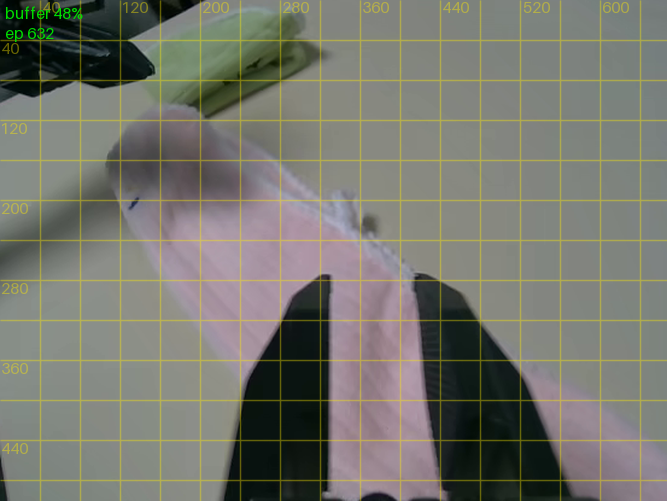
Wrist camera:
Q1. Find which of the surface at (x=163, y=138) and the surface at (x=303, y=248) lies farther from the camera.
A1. The surface at (x=163, y=138)

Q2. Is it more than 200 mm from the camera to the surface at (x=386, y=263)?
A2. Yes

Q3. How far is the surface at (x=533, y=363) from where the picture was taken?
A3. 230 mm

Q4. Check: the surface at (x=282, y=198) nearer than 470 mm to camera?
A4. Yes

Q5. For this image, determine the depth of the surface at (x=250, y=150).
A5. 402 mm

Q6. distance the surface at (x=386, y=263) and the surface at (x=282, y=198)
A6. 103 mm

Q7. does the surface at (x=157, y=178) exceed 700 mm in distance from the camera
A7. No

